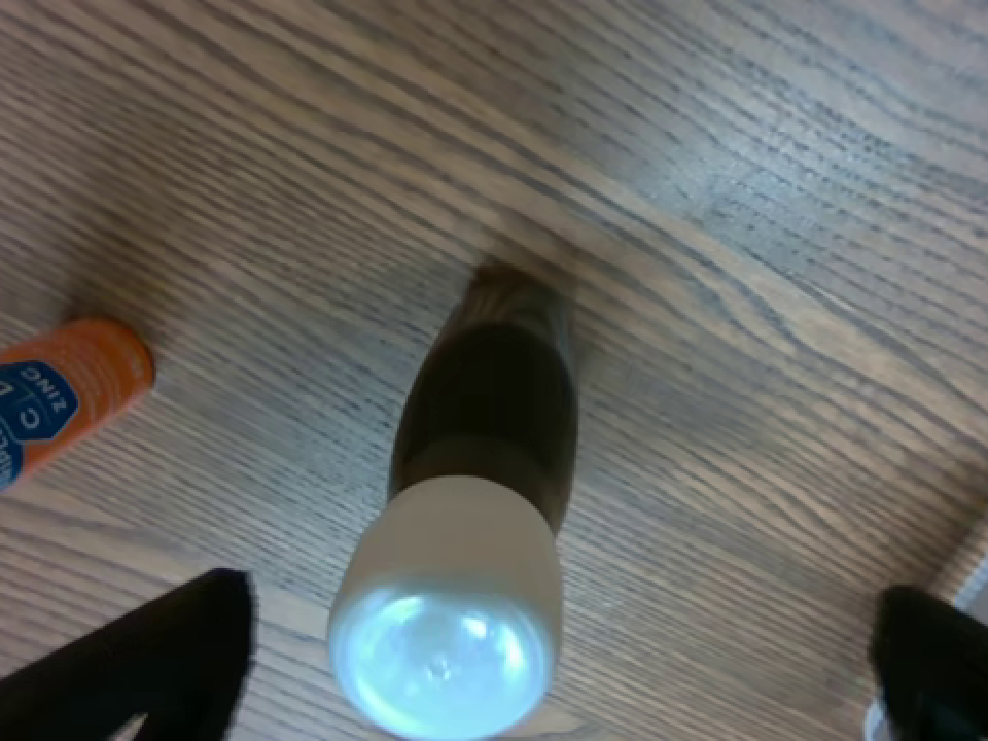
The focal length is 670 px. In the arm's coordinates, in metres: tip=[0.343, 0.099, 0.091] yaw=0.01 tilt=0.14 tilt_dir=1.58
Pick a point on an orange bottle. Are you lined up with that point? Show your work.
Orange bottle: pixel (5, 410)
Where the gripper would land: (556, 609)
Error right in the image ≈ -0.118 m
Error up in the image ≈ 0.008 m
Image right, in the arm's axes = (cos(yaw), sin(yaw)) = (cos(0.01), sin(0.01)) = (1.000, 0.010)
Image up, in the arm's axes = (-sin(yaw), cos(yaw)) = (-0.010, 1.000)
Move = error right × image right + error up × image up = -0.118 × (1.000, 0.010) + 0.008 × (-0.010, 1.000) = (-0.118, 0.007) m
Goal = tip + move = (0.343, 0.099) + (-0.118, 0.007) = (0.225, 0.106) m
Distance to move = √((-0.118)² + 0.007²) = 0.118 m
Lined up (within 0.02 m)? 0.118 ≥ 0.02, so no
